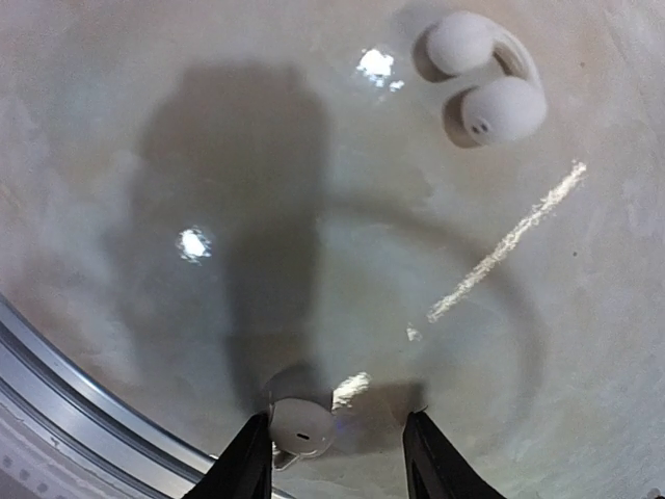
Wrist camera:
To line the gripper up with the white earbud at column 506, row 109, it should move 30 millimeters right and 86 millimeters up.
